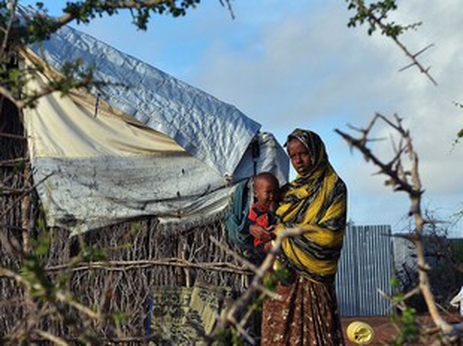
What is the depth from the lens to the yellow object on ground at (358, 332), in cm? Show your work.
Opposite edges: (345, 332), (374, 332)
True size parallel to the image plane ~ 24.4 cm
Apparent size = 374 - 345 = 29 px
Focal length ~ 2300 px
Depth = focal length * true size / apparent size = 2300 * 24.4 / 29 = 1935.2 cm
